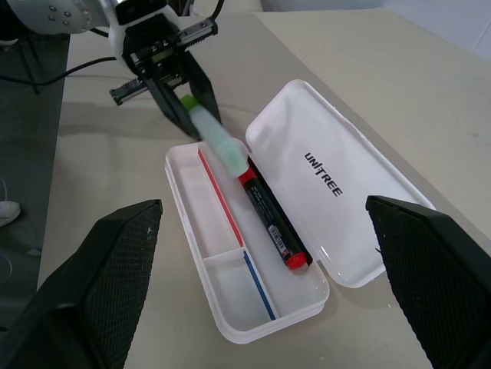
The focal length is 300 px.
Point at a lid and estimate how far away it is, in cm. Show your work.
Position in the image: (321, 168)
Edge pixels: (291, 221), (369, 143)
Apparent span = √((369 - 291)² + (221 - 143)²) = 110 px
Real span ≈ 9.2 cm
Distance from the camera = focal length × real span / apparent span = 300 × 9.2 / 110 = 25.1 cm
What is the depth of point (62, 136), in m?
0.346
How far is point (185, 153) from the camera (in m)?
0.317
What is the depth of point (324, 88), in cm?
45.4
